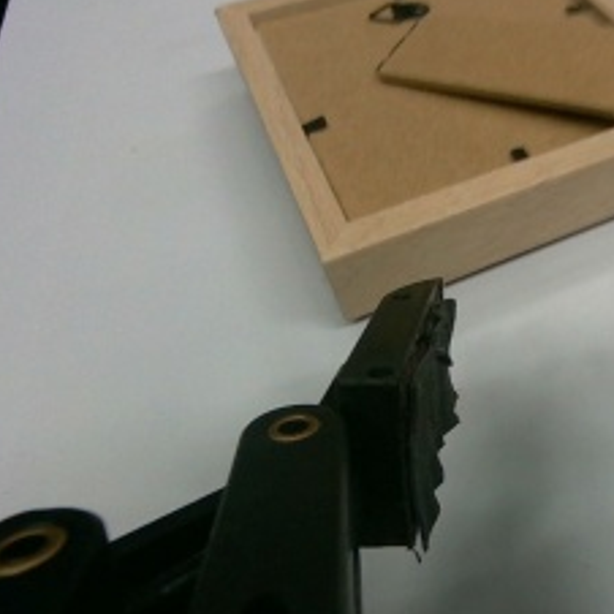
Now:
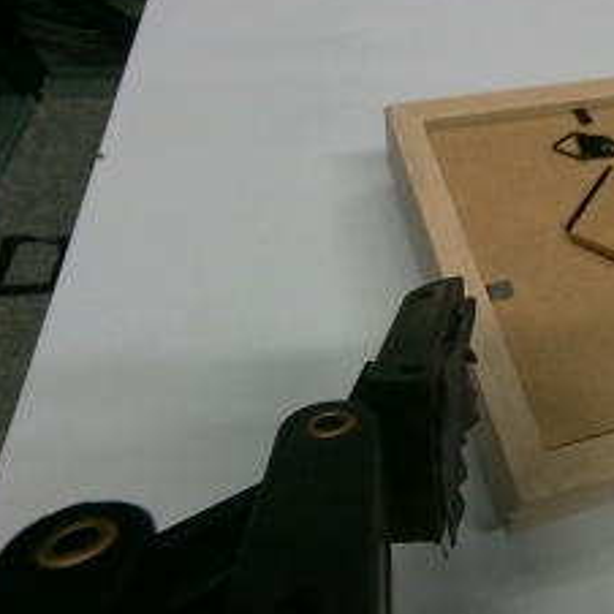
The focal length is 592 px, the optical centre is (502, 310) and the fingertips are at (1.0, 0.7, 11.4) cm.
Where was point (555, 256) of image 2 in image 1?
[368, 95]
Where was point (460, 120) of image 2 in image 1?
[283, 10]
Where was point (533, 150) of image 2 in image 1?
[352, 23]
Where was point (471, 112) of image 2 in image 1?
[292, 1]
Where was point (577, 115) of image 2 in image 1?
out of view
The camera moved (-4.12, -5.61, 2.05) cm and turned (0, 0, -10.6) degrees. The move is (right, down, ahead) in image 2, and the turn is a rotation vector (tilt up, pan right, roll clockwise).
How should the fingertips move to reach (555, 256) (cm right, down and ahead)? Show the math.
Match in image 1: (368, 95)
Lens distortion: small
With the camera's turn undone = (368, 95) rotated by (0, 0, 10.6) degrees = (410, 74)
Shift in y = 74 - 256 = -182 px
Pixels from centre = 74 - 310 = -236 px
Depth = (focal length · move down - pixels from centre · move ahead) / shift = (592 · (-5.61) - (-236) · 2.05) / (-182) = (-3321.12 - (-483.8)) / (-182) = -2837.32 / (-182) = 15.6 cm
Right of the camera = (x - centre x) · depth / focal length = (555 - 502) · 15.6 / 592 = 1.4 cm
Down from the camera = (y - centre y) · depth / focal length = (256 - 310) · 15.6 / 592 = -1.4 cm
Offset = (right, down, depth) - fingertips = (1.4, -1.4, 15.6) - (1.0, 0.7, 11.4) = (0.4, -2.1, 4.2) cm
Between the fingers? no
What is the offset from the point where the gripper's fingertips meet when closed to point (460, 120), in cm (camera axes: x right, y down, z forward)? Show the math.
Match in image 1: (283, 10)
Lens distortion: small
With the camera's turn undone = (283, 10) rotated by (0, 0, 10.6) degrees = (342, -25)
Shift in y = -25 - 120 = -145 px
Pixels from centre = -25 - 310 = -335 px
Depth = (focal length · move down - pixels from centre · move ahead) / shift = (592 · (-5.61) - (-335) · 2.05) / (-145) = (-3321.12 - (-686.75)) / (-145) = -2634.37 / (-145) = 18.2 cm
Right of the camera = (x - centre x) · depth / focal length = (460 - 502) · 18.2 / 592 = -1.3 cm
Down from the camera = (y - centre y) · depth / focal length = (120 - 310) · 18.2 / 592 = -5.8 cm
Offset = (right, down, depth) - fingertips = (-1.3, -5.8, 18.2) - (1.0, 0.7, 11.4) = (-2.3, -6.5, 6.8) cm
Between the fingers? no
